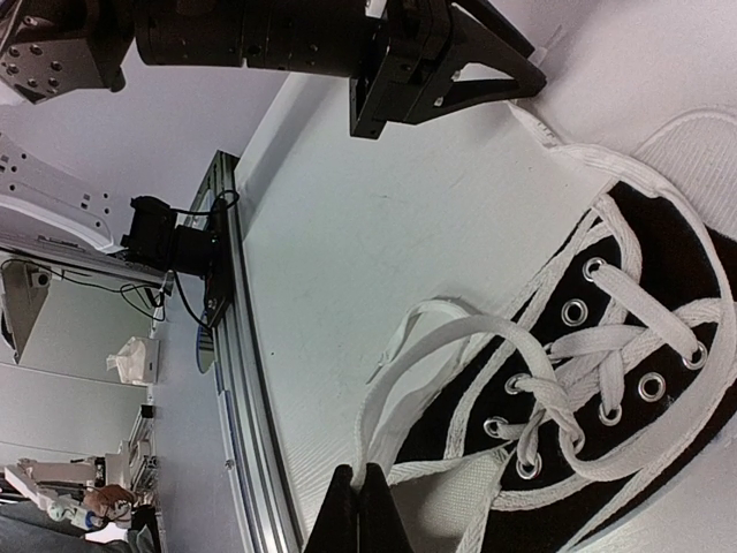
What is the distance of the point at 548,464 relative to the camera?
0.09 meters

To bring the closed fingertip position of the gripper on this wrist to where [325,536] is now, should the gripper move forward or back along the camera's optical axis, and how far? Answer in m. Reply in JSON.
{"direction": "back", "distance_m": 0.031}

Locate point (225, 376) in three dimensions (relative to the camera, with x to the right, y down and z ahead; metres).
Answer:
(-0.154, 0.113, 0.427)

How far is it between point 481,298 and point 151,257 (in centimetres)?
40.1

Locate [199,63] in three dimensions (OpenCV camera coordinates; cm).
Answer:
(-7.4, -9.9, 15.6)

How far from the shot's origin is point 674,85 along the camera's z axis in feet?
0.42

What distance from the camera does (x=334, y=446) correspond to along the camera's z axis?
0.27 meters

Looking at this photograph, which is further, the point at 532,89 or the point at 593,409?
the point at 532,89

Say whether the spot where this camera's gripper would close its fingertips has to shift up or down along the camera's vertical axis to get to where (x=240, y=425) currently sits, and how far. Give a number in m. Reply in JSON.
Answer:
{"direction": "down", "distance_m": 0.100}

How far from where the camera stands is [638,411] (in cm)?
8.9

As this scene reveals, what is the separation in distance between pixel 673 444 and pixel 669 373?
0.067 feet

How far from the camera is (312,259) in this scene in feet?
1.14

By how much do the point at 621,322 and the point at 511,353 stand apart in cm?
3.6

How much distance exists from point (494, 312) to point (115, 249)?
0.43 metres

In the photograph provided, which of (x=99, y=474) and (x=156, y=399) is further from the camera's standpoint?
(x=99, y=474)

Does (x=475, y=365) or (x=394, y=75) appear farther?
(x=394, y=75)

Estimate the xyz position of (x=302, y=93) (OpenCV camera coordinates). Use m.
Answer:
(-0.073, -0.231, 0.460)

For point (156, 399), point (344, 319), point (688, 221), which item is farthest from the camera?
point (156, 399)

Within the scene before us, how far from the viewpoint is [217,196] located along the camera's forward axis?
0.57 metres

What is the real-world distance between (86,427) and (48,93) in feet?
6.54

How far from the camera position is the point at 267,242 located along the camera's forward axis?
0.43 meters

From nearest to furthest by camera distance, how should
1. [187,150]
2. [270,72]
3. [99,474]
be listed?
[270,72], [187,150], [99,474]

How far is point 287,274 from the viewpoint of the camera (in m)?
0.38

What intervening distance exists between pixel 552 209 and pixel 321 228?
0.21 metres

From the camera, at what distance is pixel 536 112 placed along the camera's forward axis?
0.19 m

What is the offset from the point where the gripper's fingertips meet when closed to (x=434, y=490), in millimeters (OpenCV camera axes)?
(25, 25, 33)

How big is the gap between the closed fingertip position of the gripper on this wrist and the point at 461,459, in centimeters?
3.9
